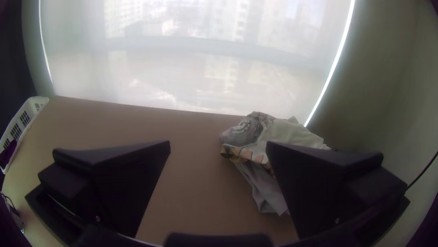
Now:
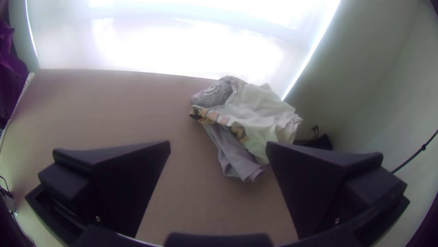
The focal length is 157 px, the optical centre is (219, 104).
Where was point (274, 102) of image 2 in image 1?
[304, 135]
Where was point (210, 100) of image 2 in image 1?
[241, 138]
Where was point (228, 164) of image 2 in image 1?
[264, 201]
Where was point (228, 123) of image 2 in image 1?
[263, 161]
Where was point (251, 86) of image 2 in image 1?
[280, 121]
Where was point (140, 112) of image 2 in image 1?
hidden
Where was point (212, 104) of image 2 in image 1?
[245, 142]
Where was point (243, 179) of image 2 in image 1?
[280, 214]
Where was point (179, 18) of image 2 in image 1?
[200, 53]
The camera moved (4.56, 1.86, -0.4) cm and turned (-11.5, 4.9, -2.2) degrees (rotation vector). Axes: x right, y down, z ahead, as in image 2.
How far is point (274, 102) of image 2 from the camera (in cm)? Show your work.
Same point in image 1: (304, 135)
Lens distortion: too large to triangulate
Estimated depth ≈ 41.3 cm
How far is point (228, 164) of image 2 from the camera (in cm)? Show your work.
Same point in image 1: (264, 201)
Lens distortion: too large to triangulate
Estimated depth ≈ 34.6 cm
